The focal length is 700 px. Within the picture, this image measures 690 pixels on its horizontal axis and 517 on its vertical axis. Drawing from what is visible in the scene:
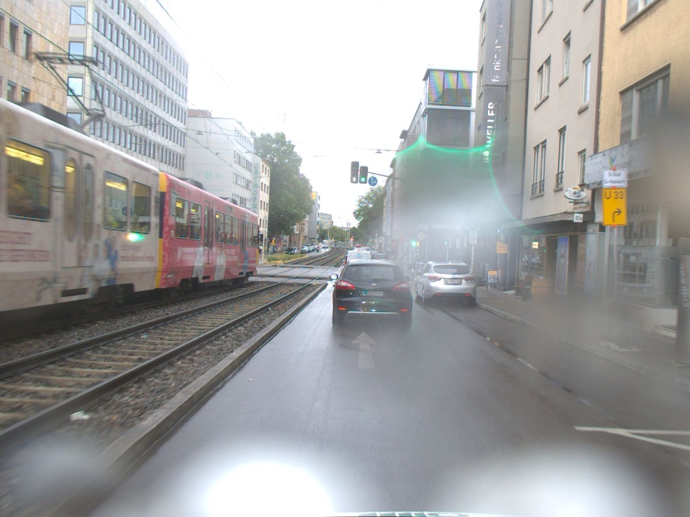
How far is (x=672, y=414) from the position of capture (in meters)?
7.32

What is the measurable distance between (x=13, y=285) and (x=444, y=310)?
49.7 feet

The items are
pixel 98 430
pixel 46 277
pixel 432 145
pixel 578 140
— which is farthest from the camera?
pixel 432 145

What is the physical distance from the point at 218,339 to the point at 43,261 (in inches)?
131

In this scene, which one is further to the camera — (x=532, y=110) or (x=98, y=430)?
(x=532, y=110)

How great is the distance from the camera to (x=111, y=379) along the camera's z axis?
9.00 metres

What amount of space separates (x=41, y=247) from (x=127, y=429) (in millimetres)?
6461

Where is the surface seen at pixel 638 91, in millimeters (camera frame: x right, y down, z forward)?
(7053, -3835, 16441)

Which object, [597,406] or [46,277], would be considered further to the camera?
[46,277]

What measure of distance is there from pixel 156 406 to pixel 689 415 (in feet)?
18.2

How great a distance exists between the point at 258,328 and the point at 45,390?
6.69 meters

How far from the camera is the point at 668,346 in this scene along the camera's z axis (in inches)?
502

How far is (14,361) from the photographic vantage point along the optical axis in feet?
31.8

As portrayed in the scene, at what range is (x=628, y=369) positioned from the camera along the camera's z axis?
10.3 metres

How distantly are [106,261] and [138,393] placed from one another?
713 cm

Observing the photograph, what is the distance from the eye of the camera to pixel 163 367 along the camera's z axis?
31.0ft

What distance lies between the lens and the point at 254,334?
1317 centimetres

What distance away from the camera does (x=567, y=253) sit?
21057 millimetres

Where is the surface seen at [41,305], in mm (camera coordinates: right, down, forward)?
(-4958, 732, 11641)

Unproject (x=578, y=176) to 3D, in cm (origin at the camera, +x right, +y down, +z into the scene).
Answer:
(711, -237, 2089)

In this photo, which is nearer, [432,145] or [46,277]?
[46,277]

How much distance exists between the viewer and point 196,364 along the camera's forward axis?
9936 mm

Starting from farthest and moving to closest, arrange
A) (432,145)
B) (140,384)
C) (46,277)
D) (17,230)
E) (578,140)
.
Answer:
(432,145) > (578,140) > (46,277) > (17,230) > (140,384)
